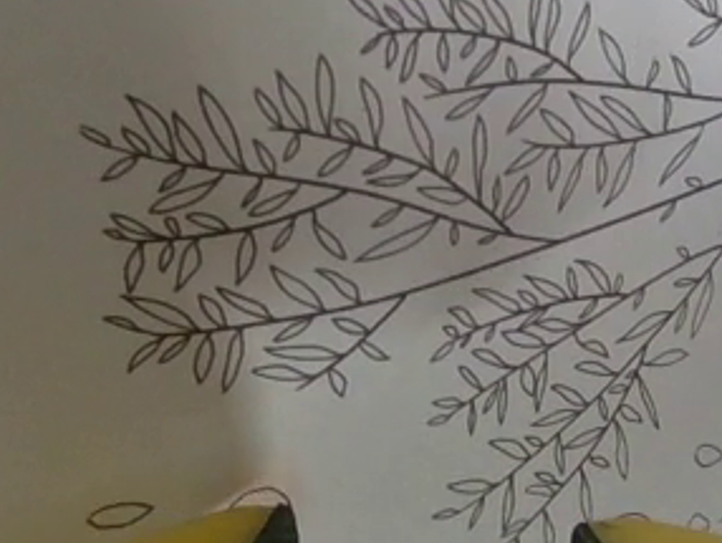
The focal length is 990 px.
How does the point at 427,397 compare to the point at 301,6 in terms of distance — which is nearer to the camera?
the point at 301,6

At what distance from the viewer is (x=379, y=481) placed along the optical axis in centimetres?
11.4

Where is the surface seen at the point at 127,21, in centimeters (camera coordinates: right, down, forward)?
(-2.0, -2.2, 8.6)

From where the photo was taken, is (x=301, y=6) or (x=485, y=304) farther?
(x=485, y=304)

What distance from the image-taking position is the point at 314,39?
0.094m

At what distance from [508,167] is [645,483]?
0.054 meters

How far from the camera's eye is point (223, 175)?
9.5 centimetres

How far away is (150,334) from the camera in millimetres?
96

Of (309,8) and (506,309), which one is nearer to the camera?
(309,8)

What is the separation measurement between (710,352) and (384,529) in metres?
0.052

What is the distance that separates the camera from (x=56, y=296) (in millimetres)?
91

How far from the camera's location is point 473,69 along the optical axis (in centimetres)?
10.4

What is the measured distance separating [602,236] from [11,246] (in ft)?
0.220

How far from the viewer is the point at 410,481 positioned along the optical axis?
0.381ft

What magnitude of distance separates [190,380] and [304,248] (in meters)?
0.017

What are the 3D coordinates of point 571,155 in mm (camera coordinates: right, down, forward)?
(25, -14, 113)

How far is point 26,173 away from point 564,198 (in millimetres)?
59

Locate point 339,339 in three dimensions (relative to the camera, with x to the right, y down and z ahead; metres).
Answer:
(-0.002, 0.007, 0.106)

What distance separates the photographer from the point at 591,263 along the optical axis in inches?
4.70

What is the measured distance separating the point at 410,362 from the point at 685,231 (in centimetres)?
4.2

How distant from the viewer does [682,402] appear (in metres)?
0.135
